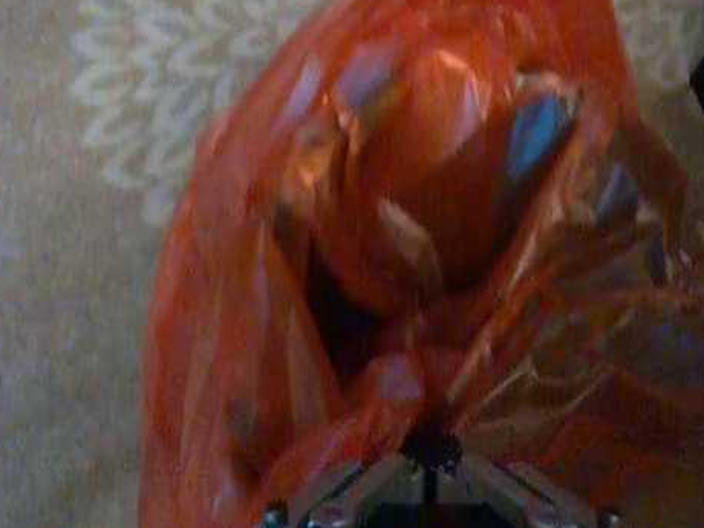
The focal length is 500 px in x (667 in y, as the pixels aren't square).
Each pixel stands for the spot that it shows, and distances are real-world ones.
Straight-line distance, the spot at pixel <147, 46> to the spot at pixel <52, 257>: 8 inches.
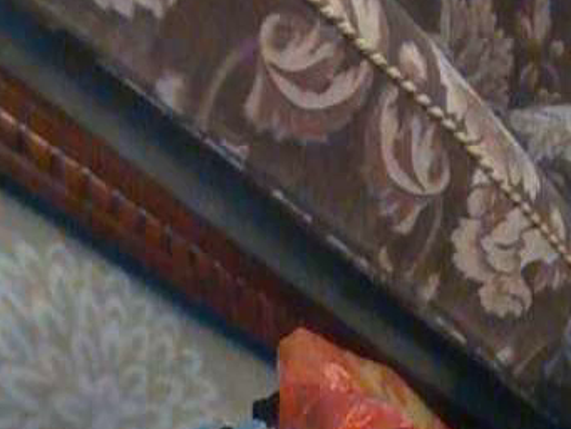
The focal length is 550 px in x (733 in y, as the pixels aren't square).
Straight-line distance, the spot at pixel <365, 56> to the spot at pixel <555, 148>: 30 inches.
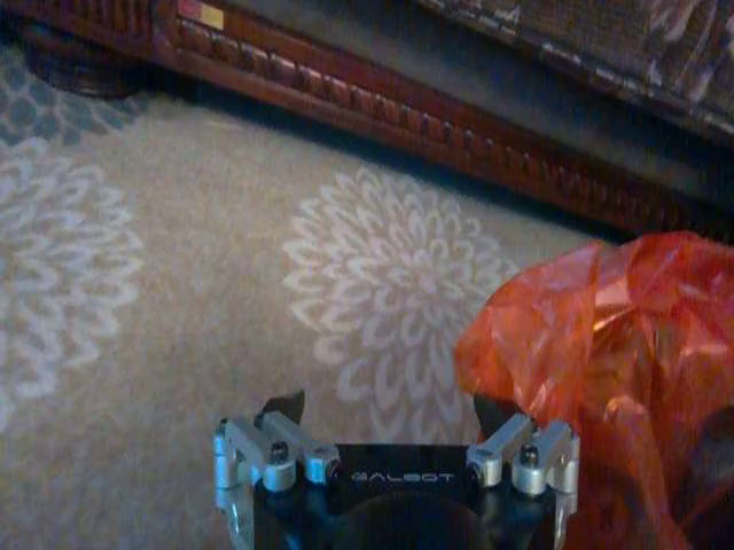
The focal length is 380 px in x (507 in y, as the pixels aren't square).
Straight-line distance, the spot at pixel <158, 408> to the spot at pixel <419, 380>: 12 inches.
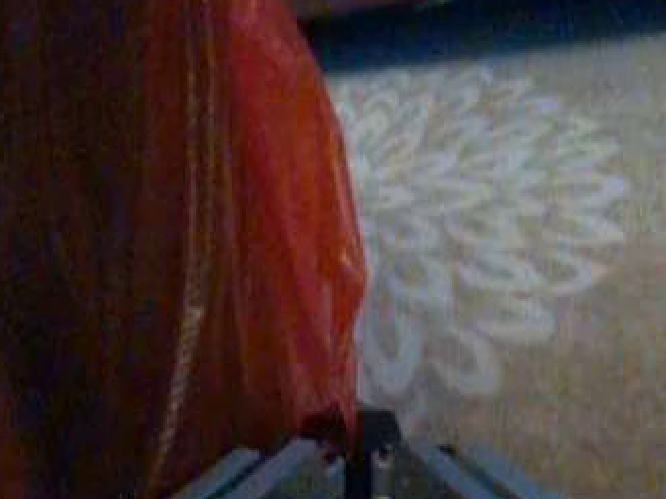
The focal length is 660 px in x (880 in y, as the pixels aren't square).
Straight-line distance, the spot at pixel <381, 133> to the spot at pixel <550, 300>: 10 inches.
